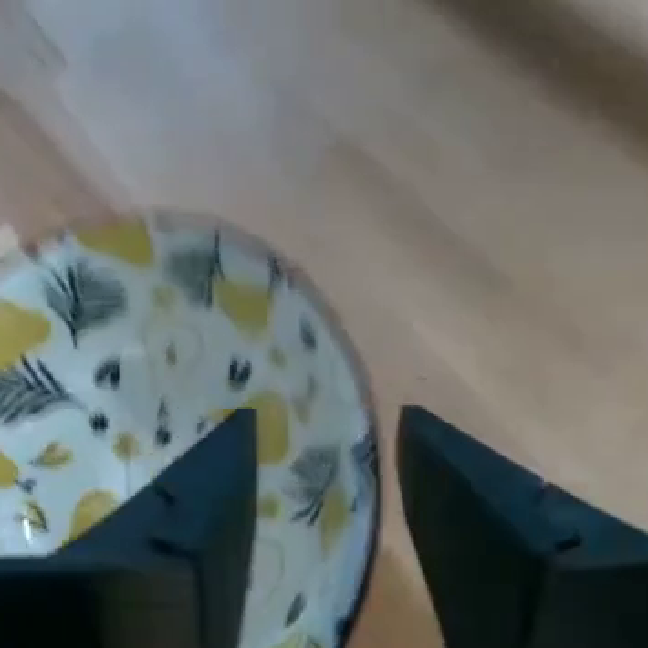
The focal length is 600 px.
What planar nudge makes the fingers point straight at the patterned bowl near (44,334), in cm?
Left 7.2 centimeters, then up 0.0 centimeters.
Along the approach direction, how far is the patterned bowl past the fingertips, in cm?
5.0 centimeters.
